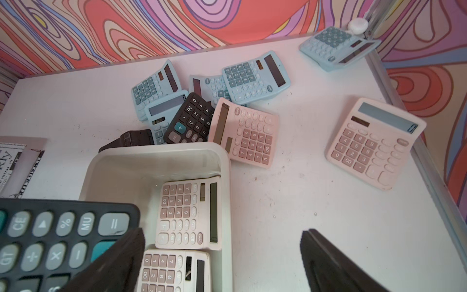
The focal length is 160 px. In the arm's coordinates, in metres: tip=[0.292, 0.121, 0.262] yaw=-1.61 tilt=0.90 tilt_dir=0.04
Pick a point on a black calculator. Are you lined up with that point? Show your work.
Black calculator: at (56, 234)
Where the gripper would land if lowered vertically: (239, 230)
Gap right in the image ≈ -0.156 m
Gap up in the image ≈ -0.002 m
Image right, in the arm's axes = (cos(yaw), sin(yaw)) = (cos(-1.61), sin(-1.61)) = (-0.039, -0.999)
Image up, in the arm's axes = (-sin(yaw), cos(yaw)) = (0.999, -0.039)
Move = gap right * image right + gap up * image up = -0.156 * (-0.039, -0.999) + (-0.002) * (0.999, -0.039) = (0.004, 0.156) m
New position = tip + move = (0.292, 0.121) + (0.004, 0.156) = (0.296, 0.277) m
Length of the move = sqrt(0.004^2 + 0.156^2) = 0.156 m
Lined up (within 0.02 m)? 0.156 >= 0.02, so no
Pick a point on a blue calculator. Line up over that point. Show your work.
Blue calculator: at (256, 78)
Where the gripper would land if lowered vertically: (239, 230)
Gap right in the image ≈ 0.053 m
Gap up in the image ≈ 0.325 m
Image right, in the arm's axes = (cos(yaw), sin(yaw)) = (cos(-1.61), sin(-1.61)) = (-0.039, -0.999)
Image up, in the arm's axes = (-sin(yaw), cos(yaw)) = (0.999, -0.039)
Move = gap right * image right + gap up * image up = 0.053 * (-0.039, -0.999) + 0.325 * (0.999, -0.039) = (0.323, -0.066) m
New position = tip + move = (0.292, 0.121) + (0.323, -0.066) = (0.615, 0.055) m
Length of the move = sqrt(0.323^2 + (-0.066)^2) = 0.330 m
Already lined up (within 0.02 m)? 0.330 >= 0.02, so no
